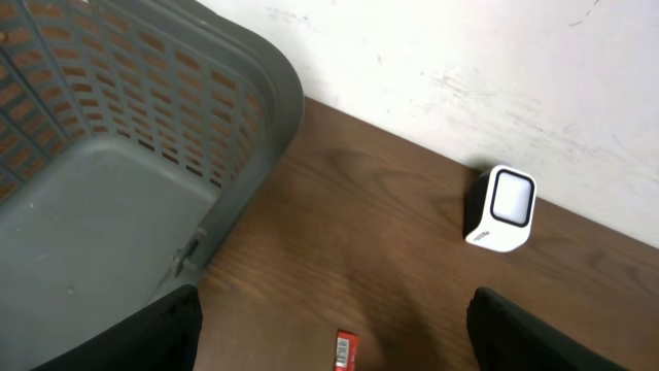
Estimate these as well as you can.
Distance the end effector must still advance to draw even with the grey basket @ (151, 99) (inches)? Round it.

12

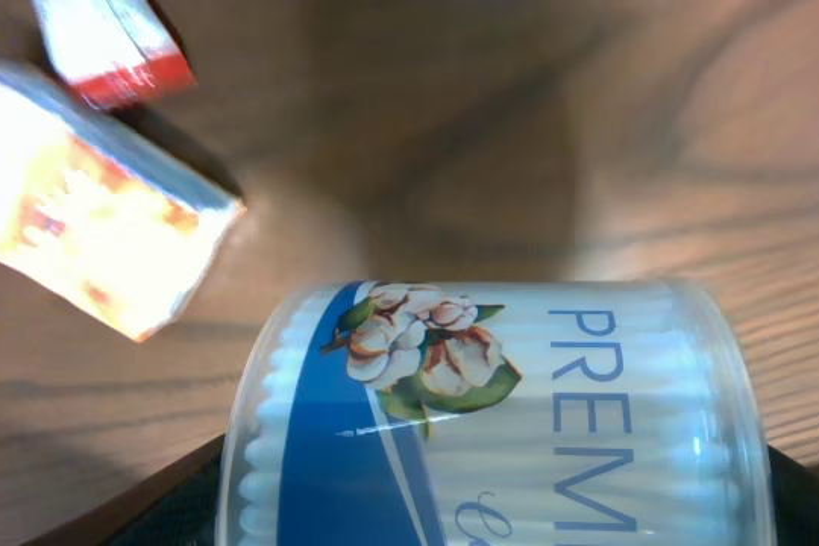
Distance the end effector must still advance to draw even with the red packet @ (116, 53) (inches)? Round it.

4

